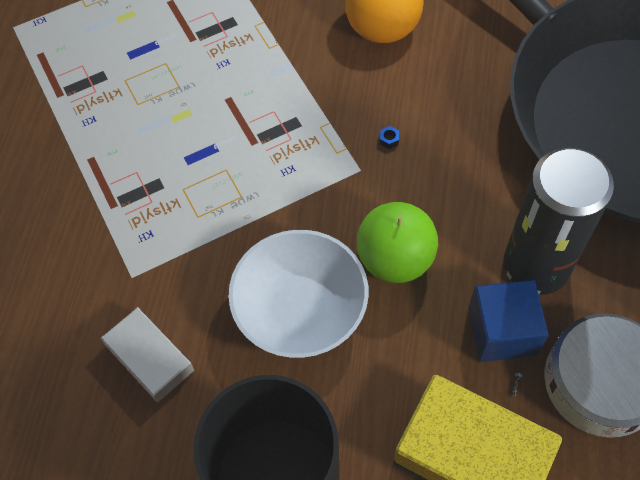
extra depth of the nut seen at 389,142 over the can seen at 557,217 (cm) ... 16.8
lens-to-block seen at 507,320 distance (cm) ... 63.1
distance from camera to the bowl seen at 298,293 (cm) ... 69.0
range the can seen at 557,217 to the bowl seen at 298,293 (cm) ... 21.3
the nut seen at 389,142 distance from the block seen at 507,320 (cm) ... 19.8
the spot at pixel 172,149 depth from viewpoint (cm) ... 76.1
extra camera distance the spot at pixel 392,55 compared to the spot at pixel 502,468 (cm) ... 21.1
